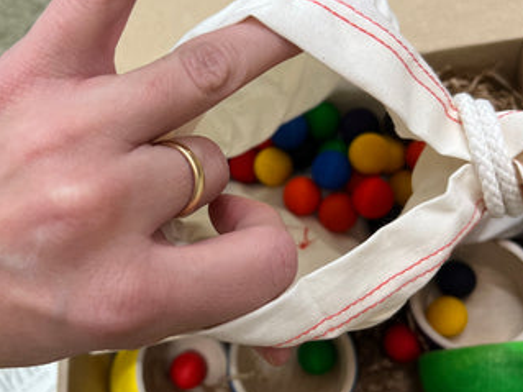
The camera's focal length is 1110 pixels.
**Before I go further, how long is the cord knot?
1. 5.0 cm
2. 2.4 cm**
1

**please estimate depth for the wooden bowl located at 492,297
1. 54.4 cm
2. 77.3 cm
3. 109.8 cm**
1

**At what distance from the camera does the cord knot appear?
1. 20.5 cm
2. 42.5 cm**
2

